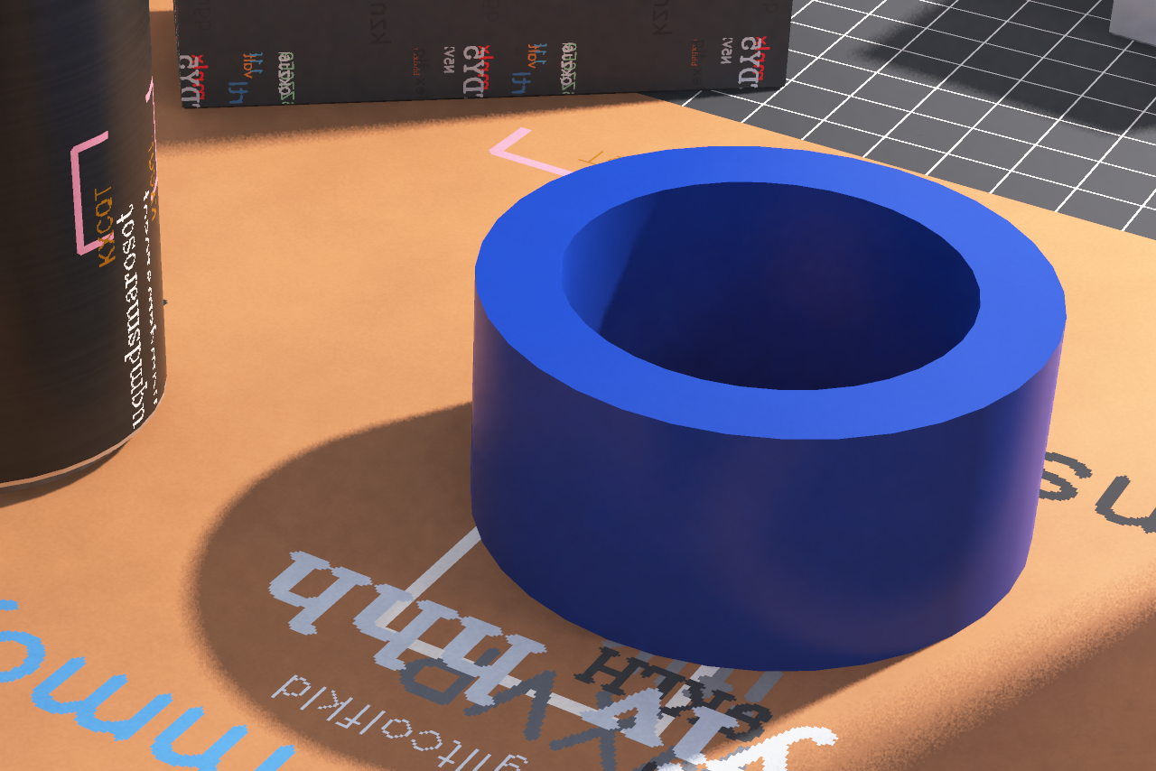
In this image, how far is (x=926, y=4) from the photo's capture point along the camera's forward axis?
28.22 inches

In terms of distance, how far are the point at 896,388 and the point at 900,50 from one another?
0.250 metres

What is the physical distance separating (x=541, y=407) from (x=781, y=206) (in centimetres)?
8.5

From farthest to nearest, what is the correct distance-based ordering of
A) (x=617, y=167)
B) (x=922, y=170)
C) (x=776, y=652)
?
(x=922, y=170) → (x=617, y=167) → (x=776, y=652)

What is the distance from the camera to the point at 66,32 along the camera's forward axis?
0.463 meters

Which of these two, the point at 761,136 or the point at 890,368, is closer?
the point at 890,368

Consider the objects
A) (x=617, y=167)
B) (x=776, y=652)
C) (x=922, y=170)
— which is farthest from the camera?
(x=922, y=170)

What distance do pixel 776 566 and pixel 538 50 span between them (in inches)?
9.01

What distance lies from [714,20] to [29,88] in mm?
234

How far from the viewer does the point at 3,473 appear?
499 mm

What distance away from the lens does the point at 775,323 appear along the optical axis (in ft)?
1.762

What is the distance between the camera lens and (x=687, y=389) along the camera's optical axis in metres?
0.455

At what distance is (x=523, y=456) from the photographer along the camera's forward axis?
18.60 inches

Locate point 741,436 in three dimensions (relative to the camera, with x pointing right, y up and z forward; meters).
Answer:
(0.027, -0.008, 0.444)

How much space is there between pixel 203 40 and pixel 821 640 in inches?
9.78

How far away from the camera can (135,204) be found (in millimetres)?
496

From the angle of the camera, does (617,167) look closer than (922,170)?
Yes

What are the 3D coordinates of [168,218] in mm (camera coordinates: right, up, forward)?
(-91, 37, 599)

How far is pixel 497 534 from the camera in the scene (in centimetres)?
49.0

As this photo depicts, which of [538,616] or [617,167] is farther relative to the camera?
[617,167]

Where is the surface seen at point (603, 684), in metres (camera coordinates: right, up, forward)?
(0.004, -0.051, 0.464)

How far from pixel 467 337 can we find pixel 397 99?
0.365 ft

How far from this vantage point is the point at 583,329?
0.471m
